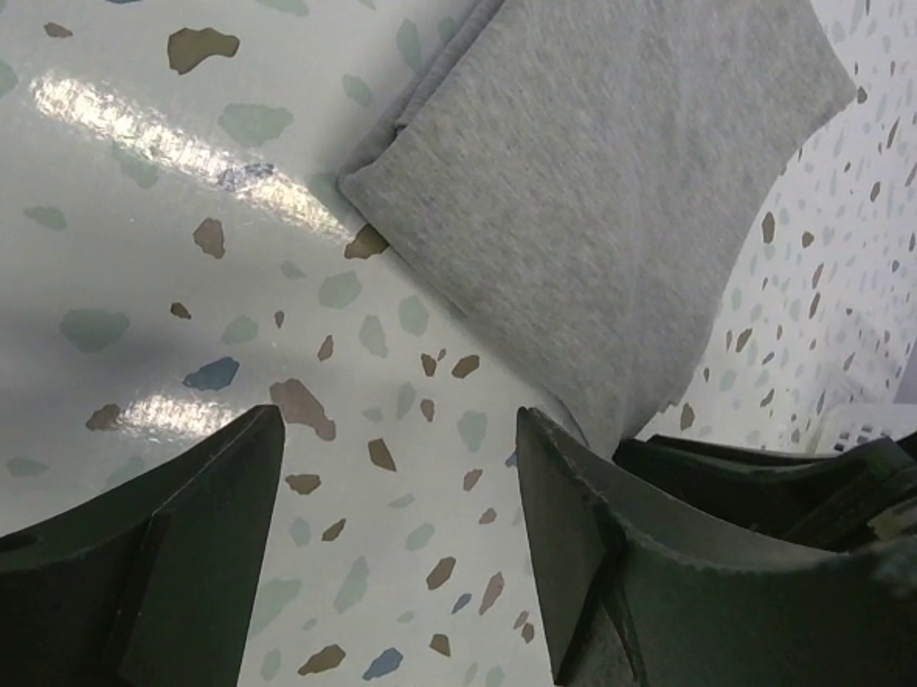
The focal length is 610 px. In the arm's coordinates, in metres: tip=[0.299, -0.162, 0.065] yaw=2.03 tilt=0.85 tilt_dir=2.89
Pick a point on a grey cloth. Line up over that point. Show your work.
Grey cloth: pixel (577, 174)
Going straight down, the gripper lands at: (297, 364)
Error right in the image ≈ 0.097 m
Error up in the image ≈ 0.059 m
Image right, in the arm's axes = (cos(yaw), sin(yaw)) = (cos(2.03), sin(2.03)) = (-0.443, 0.896)
Image up, in the arm's axes = (-sin(yaw), cos(yaw)) = (-0.896, -0.443)
Move = error right · image right + error up · image up = 0.097 · (-0.443, 0.896) + 0.059 · (-0.896, -0.443) = (-0.096, 0.061) m
Goal = tip + move = (0.299, -0.162) + (-0.096, 0.061) = (0.203, -0.101) m
Length of the move = √((-0.096)² + 0.061²) = 0.114 m
Lined up before moving (within 0.02 m)? 0.114 ≥ 0.02, so no
